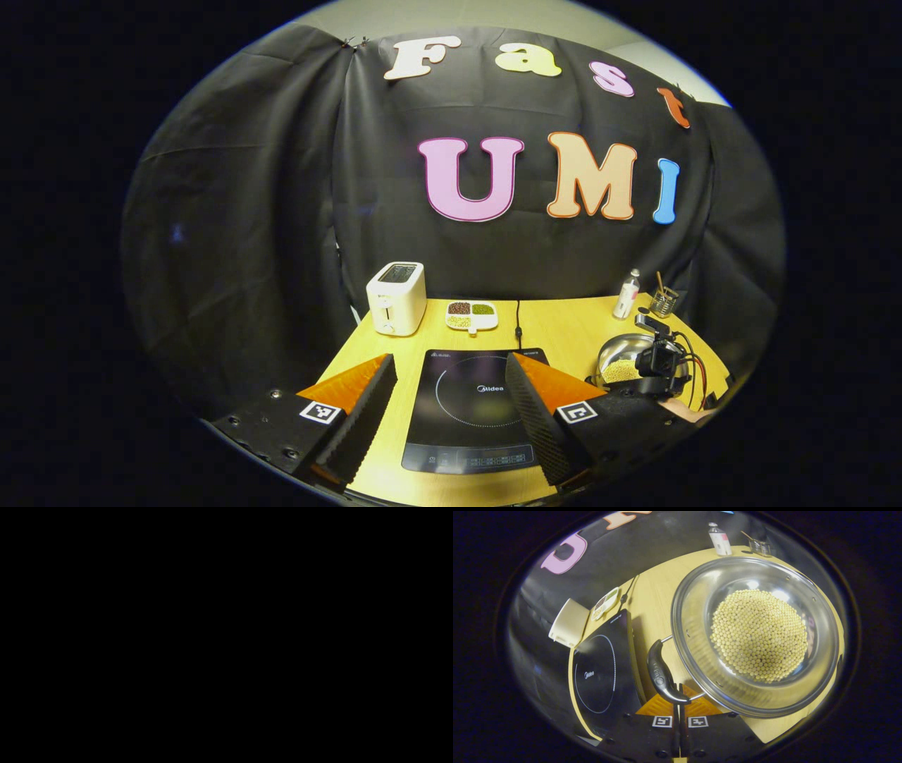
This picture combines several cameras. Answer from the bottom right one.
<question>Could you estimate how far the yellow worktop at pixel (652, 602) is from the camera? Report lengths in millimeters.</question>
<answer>283</answer>
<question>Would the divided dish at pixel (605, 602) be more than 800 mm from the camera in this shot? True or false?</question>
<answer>False.</answer>
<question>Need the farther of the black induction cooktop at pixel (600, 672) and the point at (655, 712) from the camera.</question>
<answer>black induction cooktop at pixel (600, 672)</answer>
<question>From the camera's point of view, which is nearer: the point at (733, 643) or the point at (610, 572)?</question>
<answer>point at (733, 643)</answer>
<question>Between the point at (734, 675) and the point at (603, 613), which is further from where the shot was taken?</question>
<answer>point at (603, 613)</answer>
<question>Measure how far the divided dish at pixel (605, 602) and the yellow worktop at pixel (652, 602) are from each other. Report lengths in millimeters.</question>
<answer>279</answer>
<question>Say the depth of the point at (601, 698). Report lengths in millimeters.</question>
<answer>147</answer>
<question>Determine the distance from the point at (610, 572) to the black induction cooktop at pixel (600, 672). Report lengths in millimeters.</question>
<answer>494</answer>
